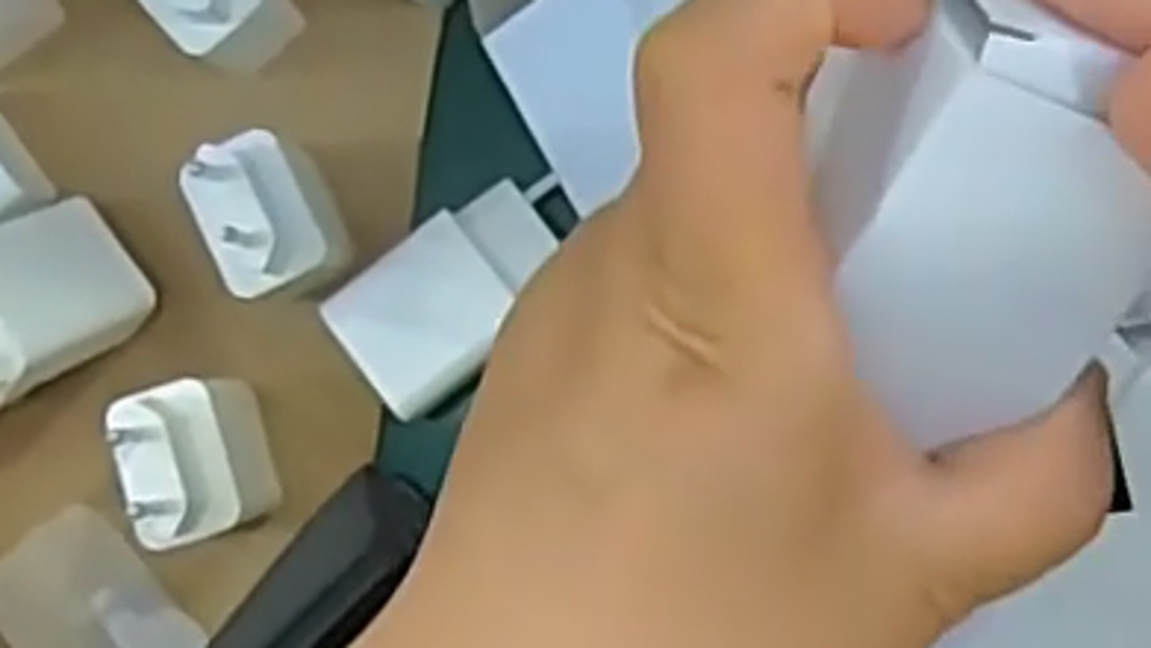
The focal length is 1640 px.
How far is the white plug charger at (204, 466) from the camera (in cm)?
42.5
